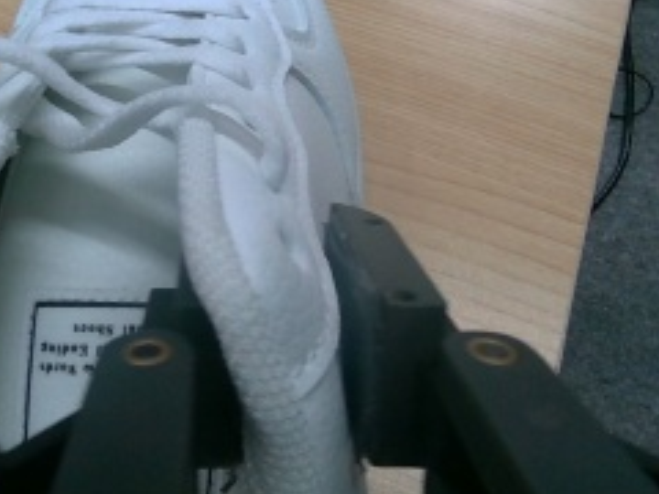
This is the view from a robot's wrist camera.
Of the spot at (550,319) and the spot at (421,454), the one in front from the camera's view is the spot at (421,454).
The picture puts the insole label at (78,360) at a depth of 3.7 inches.
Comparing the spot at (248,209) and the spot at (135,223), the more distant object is the spot at (135,223).
